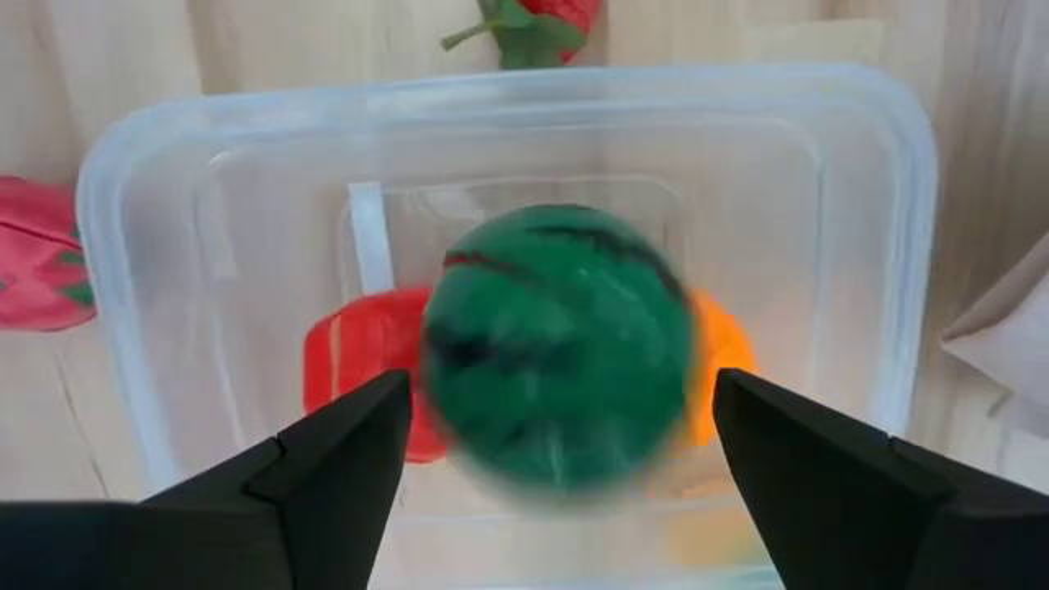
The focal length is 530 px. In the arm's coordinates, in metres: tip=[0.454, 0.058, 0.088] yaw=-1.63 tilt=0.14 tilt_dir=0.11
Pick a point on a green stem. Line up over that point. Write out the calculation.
Green stem: pixel (453, 40)
Where the gripper would land: (570, 390)
Error right in the picture ≈ -0.034 m
Error up in the picture ≈ 0.087 m
Picture right, in the arm's axes = (cos(yaw), sin(yaw)) = (cos(-1.63), sin(-1.63)) = (-0.059, -0.998)
Picture up, in the arm's axes = (-sin(yaw), cos(yaw)) = (0.998, -0.059)
Move = error right × picture right + error up × picture up = -0.034 × (-0.059, -0.998) + 0.087 × (0.998, -0.059) = (0.089, 0.029) m
Target = tip + move = (0.454, 0.058) + (0.089, 0.029) = (0.543, 0.087) m
Distance to move = √(0.089² + 0.029²) = 0.094 m
Lined up before moving (within 0.02 m)? 0.094 ≥ 0.02, so no
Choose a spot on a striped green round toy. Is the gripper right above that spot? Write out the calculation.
Striped green round toy: pixel (559, 328)
Where the gripper would land: (570, 390)
Error right in the picture ≈ -0.003 m
Error up in the picture ≈ 0.014 m
Picture right, in the arm's axes = (cos(yaw), sin(yaw)) = (cos(-1.63), sin(-1.63)) = (-0.059, -0.998)
Picture up, in the arm's axes = (-sin(yaw), cos(yaw)) = (0.998, -0.059)
Move = error right × picture right + error up × picture up = -0.003 × (-0.059, -0.998) + 0.014 × (0.998, -0.059) = (0.014, 0.002) m
Target = tip + move = (0.454, 0.058) + (0.014, 0.002) = (0.468, 0.060) m
Distance to move = √(0.014² + 0.002²) = 0.014 m
Lined up (within 0.02 m)? 0.014 < 0.02, so yes
